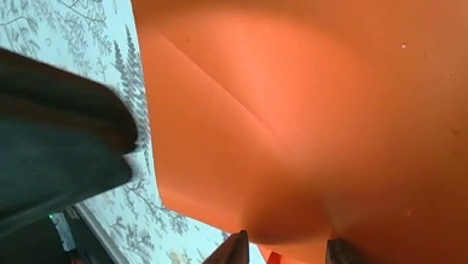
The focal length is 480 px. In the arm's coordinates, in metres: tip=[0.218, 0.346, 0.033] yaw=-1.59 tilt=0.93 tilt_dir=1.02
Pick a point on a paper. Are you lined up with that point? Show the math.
Paper: pixel (446, 79)
Where the gripper would land, going straight down: (296, 242)
Offset right in the image ~ 0.043 m
Offset up in the image ~ 0.059 m
Image right, in the arm's axes = (cos(yaw), sin(yaw)) = (cos(-1.59), sin(-1.59)) = (-0.019, -1.000)
Image up, in the arm's axes = (-sin(yaw), cos(yaw)) = (1.000, -0.019)
Move = offset right * image right + offset up * image up = 0.043 * (-0.019, -1.000) + 0.059 * (1.000, -0.019) = (0.058, -0.044) m
New position = tip + move = (0.218, 0.346) + (0.058, -0.044) = (0.276, 0.302) m
Distance to move = sqrt(0.058**2 + (-0.044)**2) = 0.073 m
Lined up (within 0.02 m)? 0.073 >= 0.02, so no
